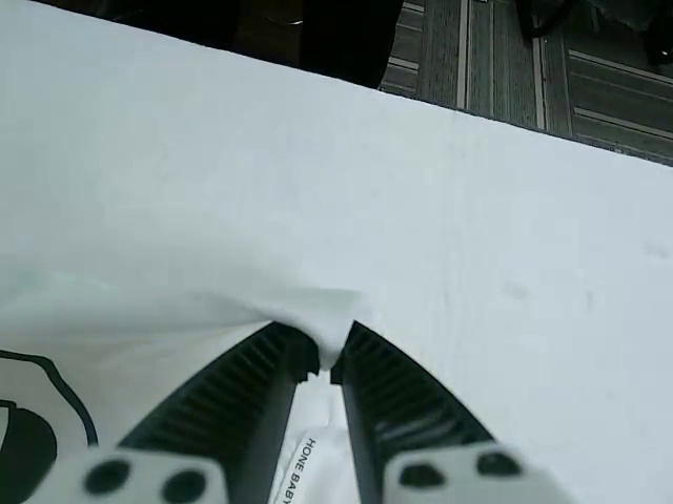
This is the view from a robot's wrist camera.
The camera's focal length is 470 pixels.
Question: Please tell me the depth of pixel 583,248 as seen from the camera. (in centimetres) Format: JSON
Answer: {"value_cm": 28.1}

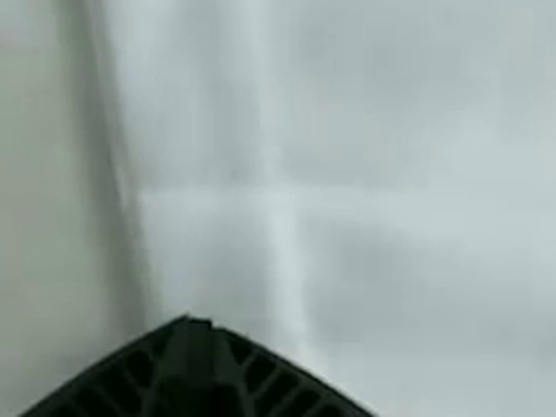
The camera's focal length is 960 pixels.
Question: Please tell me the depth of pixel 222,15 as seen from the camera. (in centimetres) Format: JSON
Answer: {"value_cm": 13.5}

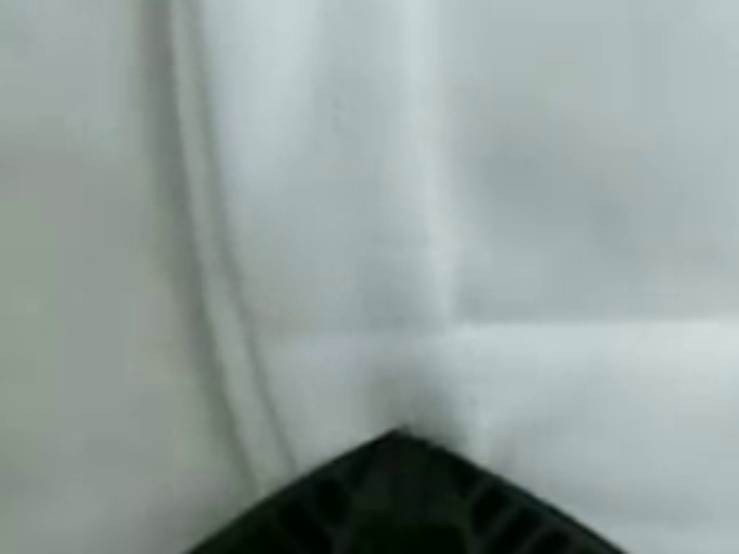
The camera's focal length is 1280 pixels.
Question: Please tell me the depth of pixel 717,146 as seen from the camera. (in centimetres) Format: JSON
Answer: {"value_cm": 13.6}

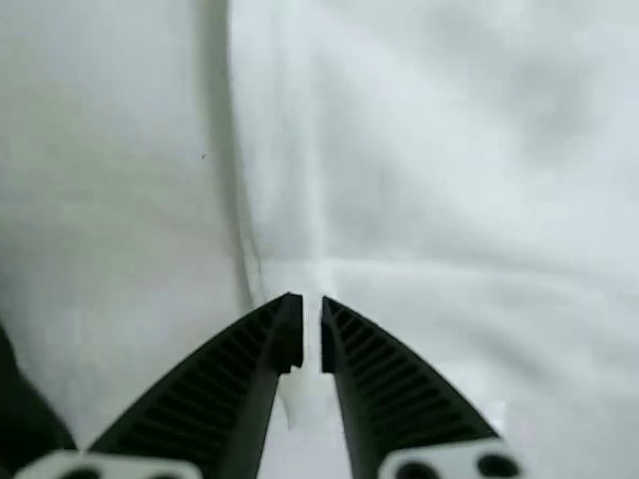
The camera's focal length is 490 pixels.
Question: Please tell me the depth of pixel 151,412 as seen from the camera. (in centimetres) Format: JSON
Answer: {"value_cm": 9.1}

